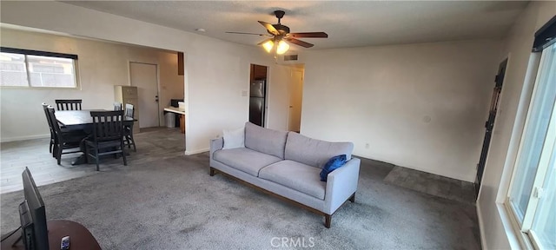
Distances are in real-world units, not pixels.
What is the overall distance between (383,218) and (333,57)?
3.78 metres

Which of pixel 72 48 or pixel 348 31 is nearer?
pixel 348 31

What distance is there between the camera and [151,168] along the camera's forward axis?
376cm

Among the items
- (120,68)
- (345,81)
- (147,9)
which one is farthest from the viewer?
(120,68)

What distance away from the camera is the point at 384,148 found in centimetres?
482

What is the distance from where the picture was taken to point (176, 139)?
582cm

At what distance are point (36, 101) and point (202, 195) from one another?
17.3 ft

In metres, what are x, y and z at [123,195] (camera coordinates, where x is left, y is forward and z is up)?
(1.91, 2.84, -0.88)

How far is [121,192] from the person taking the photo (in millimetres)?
2924

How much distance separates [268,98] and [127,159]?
139 inches

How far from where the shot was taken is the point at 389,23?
313 cm

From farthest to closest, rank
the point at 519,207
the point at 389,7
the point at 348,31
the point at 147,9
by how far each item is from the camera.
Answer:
the point at 348,31, the point at 147,9, the point at 389,7, the point at 519,207

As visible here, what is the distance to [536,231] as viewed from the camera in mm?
1484

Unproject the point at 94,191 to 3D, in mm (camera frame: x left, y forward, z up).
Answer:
(2342, 2916, -847)

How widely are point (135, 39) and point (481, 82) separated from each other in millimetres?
5683

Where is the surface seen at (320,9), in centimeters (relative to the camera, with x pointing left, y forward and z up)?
(-51, 276, 139)

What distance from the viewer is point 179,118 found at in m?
7.31

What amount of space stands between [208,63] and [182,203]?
2977 mm

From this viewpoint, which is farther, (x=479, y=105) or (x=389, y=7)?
(x=479, y=105)

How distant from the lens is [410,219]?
2.65 metres

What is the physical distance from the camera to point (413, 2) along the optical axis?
7.82 ft

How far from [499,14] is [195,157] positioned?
16.2 ft
